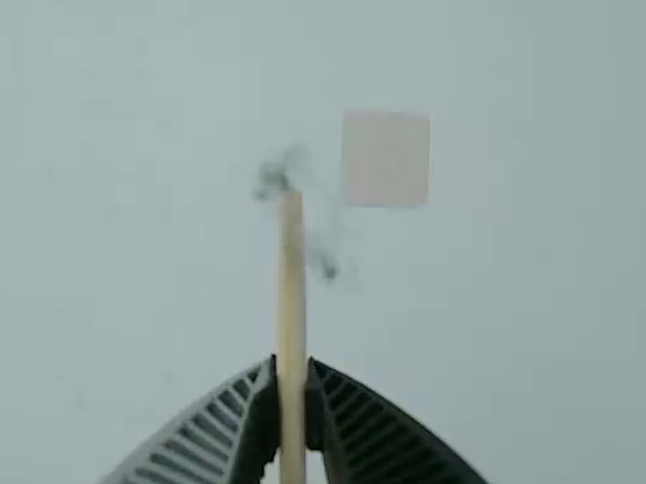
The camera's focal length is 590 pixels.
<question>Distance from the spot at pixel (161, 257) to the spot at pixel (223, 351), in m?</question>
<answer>Approximately 0.063 m</answer>
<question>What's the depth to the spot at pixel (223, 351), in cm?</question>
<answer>Approximately 33.2 cm</answer>
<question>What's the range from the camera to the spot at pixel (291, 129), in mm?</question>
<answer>Approximately 336 mm</answer>
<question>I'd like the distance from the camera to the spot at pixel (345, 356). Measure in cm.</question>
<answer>Approximately 34.9 cm</answer>
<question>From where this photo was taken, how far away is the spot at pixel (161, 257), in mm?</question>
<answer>Approximately 321 mm</answer>
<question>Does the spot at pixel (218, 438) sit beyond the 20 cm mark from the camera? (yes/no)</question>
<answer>No</answer>
